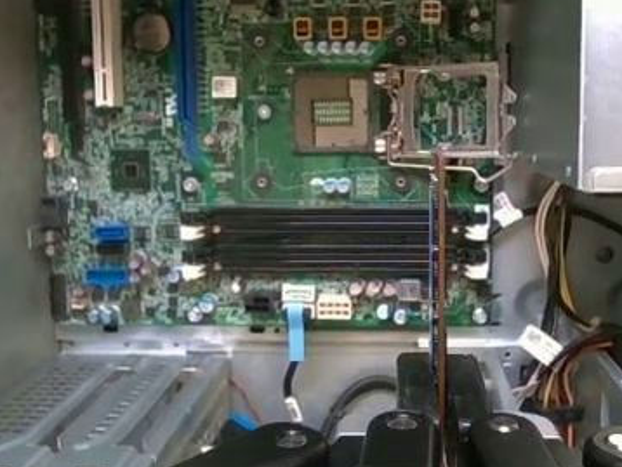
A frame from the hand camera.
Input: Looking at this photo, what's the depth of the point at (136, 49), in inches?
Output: 14.6 inches.
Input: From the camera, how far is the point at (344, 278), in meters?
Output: 0.377 meters.
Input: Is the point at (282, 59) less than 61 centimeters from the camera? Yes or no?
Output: Yes.
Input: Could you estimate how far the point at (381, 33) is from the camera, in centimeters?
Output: 35.3 centimeters.
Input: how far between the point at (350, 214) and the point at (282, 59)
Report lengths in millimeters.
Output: 90 millimeters.
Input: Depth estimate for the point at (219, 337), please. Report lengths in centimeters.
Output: 40.7 centimeters.
